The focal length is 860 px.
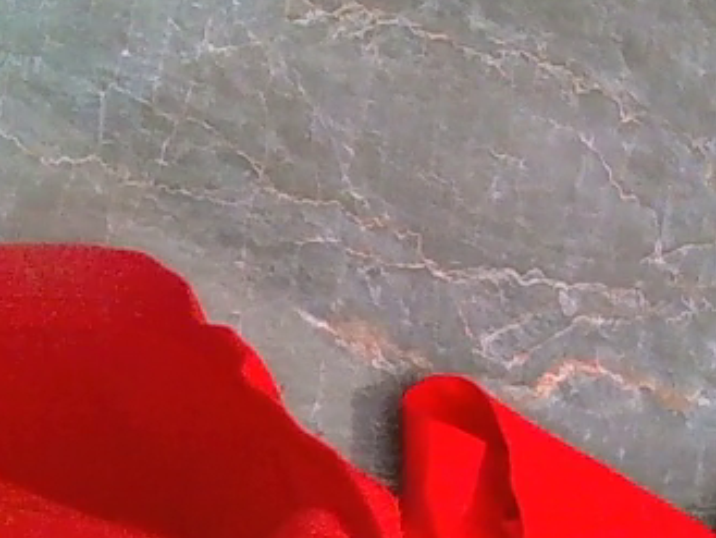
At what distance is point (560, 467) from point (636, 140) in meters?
0.12

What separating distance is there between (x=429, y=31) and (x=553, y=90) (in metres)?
0.05

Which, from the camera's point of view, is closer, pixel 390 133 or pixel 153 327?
pixel 153 327

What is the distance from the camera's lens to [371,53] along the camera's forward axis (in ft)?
0.82

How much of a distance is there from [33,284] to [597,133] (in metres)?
0.20

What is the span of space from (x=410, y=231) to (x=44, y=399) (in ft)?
0.39

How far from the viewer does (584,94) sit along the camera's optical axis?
0.964ft

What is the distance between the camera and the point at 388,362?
10.10 inches

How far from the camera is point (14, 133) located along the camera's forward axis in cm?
20.0

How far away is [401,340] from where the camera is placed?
0.26 meters

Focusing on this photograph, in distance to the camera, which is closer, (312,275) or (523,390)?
(312,275)

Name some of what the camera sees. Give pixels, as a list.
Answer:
- red t-shirt (94, 425)

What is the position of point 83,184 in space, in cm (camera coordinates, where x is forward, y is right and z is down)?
(20.9, -6.7, -2.1)

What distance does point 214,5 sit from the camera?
0.738 feet

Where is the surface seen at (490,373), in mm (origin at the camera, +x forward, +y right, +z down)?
(277, 43, 34)

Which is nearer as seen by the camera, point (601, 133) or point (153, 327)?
point (153, 327)

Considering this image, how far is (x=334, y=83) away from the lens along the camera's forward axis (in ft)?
0.80

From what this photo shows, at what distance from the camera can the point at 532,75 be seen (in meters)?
0.28
